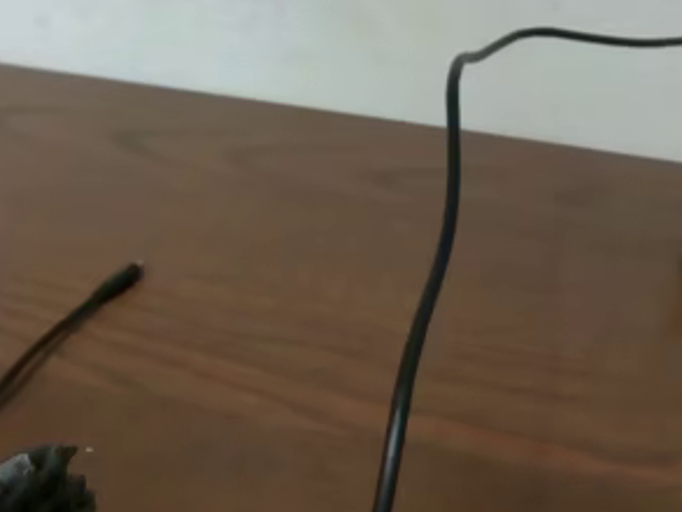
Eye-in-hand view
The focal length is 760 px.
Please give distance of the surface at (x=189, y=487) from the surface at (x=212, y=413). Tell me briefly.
Roughly 1.6 inches.
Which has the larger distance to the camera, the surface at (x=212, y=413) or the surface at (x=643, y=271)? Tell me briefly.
Probably the surface at (x=643, y=271).
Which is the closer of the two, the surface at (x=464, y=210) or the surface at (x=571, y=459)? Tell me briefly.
I'd say the surface at (x=571, y=459).
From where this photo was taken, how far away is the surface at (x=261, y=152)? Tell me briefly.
That's 22.0 inches.
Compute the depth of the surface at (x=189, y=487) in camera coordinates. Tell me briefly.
Somewhere near 12.0 inches.
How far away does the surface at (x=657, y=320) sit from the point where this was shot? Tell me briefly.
Its depth is about 15.3 inches.
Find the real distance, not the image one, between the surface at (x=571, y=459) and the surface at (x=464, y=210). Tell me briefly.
~8.4 inches
